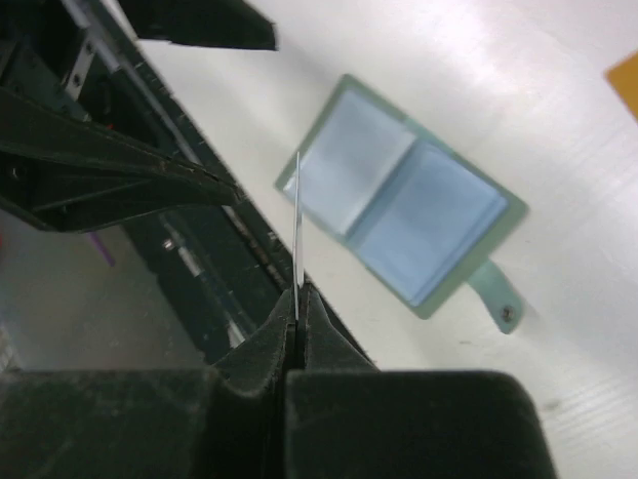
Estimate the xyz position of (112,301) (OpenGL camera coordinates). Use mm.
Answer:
(-251, -75, -485)

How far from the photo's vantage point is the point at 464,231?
258 millimetres

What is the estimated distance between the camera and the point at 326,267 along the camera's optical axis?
0.325m

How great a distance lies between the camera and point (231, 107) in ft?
1.184

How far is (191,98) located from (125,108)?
0.325ft

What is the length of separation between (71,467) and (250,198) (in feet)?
1.103

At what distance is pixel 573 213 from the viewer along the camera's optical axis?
0.233m

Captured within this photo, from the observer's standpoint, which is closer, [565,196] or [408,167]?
[565,196]

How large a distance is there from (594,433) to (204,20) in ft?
1.044

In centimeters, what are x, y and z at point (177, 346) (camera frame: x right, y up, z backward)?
(-15.1, -11.5, -42.9)

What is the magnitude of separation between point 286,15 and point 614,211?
271mm

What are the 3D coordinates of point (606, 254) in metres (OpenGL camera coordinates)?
(0.164, -0.009, -0.227)

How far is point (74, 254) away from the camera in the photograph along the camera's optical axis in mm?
522

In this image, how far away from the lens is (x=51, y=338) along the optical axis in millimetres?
580

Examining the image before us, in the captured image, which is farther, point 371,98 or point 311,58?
point 311,58

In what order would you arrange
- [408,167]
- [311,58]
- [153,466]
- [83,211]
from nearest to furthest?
1. [153,466]
2. [83,211]
3. [408,167]
4. [311,58]

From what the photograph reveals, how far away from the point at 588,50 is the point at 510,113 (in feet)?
0.160

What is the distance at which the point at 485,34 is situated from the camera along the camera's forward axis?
0.816 ft

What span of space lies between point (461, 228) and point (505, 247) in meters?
0.030

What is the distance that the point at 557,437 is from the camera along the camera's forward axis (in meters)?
0.248

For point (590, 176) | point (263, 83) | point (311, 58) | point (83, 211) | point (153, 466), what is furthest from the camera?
point (263, 83)

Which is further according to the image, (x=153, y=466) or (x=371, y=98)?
(x=371, y=98)

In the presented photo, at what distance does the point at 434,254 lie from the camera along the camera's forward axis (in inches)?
10.66
